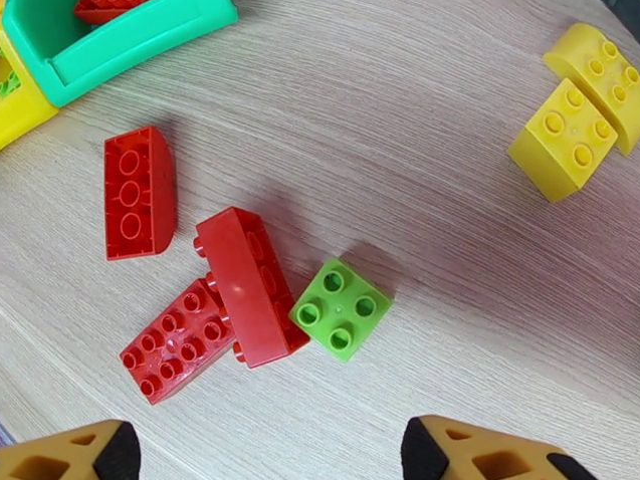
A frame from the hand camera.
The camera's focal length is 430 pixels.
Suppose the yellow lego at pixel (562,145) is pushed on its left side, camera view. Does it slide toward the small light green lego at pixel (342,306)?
No
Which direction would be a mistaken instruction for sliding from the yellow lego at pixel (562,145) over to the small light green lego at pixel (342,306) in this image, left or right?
Right
